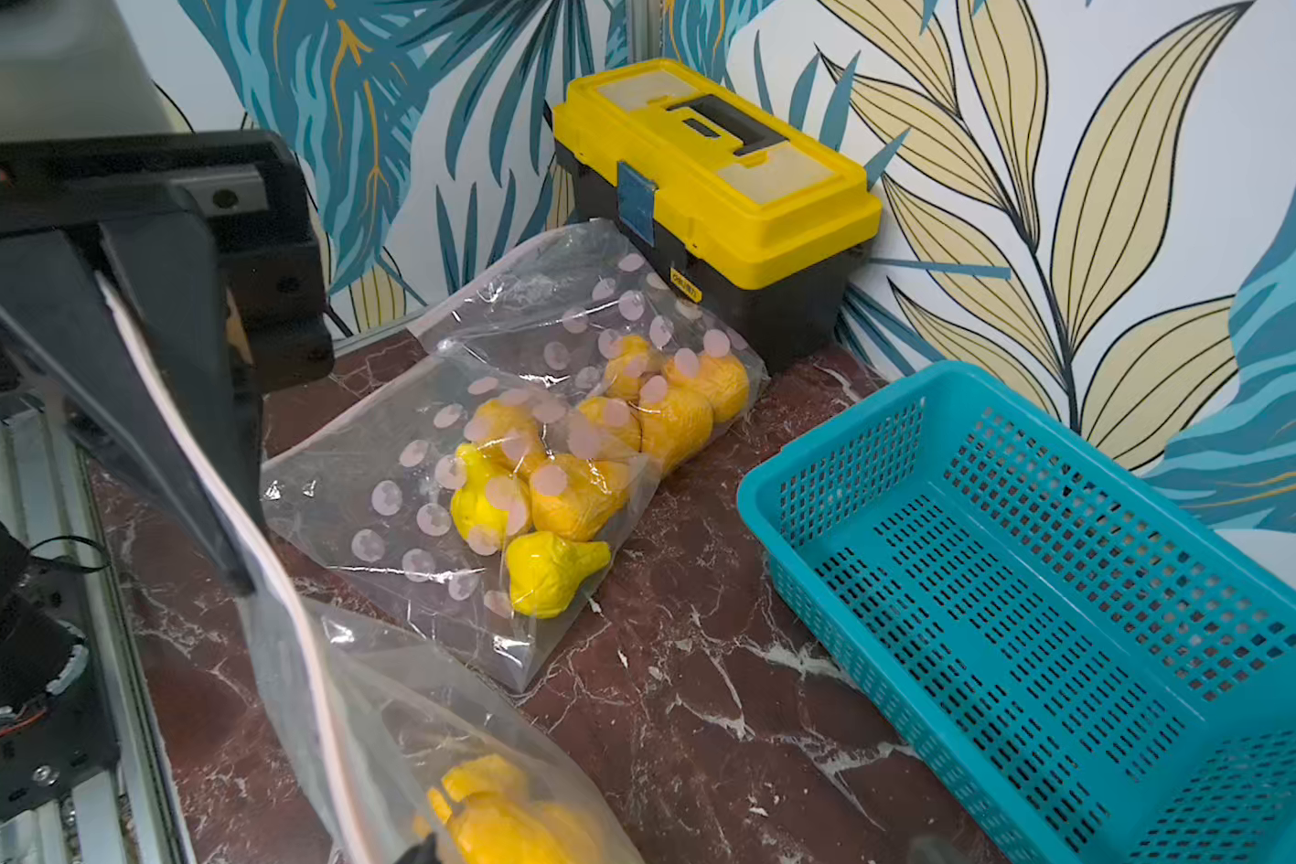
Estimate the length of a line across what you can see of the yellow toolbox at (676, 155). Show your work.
Physical size ≈ 36.0 cm
Edges: (580, 79), (843, 289)
Size in the image = √((843 − 580)² + (289 − 79)²) = 337 px
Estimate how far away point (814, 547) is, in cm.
53.8
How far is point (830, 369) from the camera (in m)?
0.687
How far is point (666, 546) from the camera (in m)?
0.549
